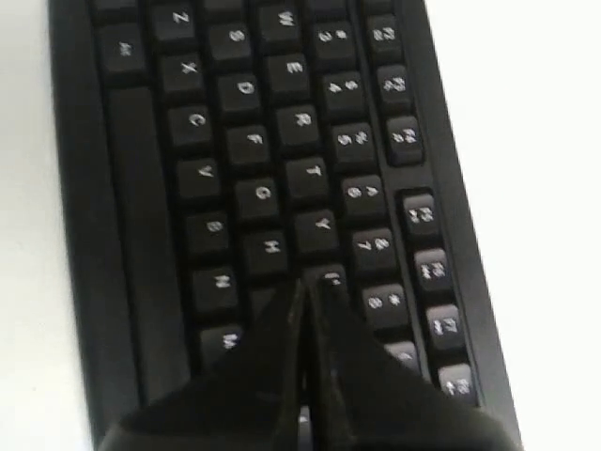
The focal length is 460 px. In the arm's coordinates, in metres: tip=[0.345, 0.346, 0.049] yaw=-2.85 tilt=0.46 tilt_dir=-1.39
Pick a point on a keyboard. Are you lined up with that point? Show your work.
Keyboard: pixel (253, 141)
Where the gripper would land: (295, 314)
Offset right in the picture ≈ -0.016 m
Offset up in the picture ≈ 0.061 m
Picture right, in the arm's axes = (cos(yaw), sin(yaw)) = (cos(-2.85), sin(-2.85)) = (-0.958, -0.287)
Picture up, in the arm's axes = (-sin(yaw), cos(yaw)) = (0.287, -0.958)
Move = offset right × picture right + offset up × picture up = -0.016 × (-0.958, -0.287) + 0.061 × (0.287, -0.958) = (0.033, -0.054) m
Target = tip + move = (0.345, 0.346) + (0.033, -0.054) = (0.378, 0.292) m
Length of the move = √(0.033² + (-0.054)²) = 0.063 m
Lined up (within 0.02 m)? 0.063 ≥ 0.02, so no
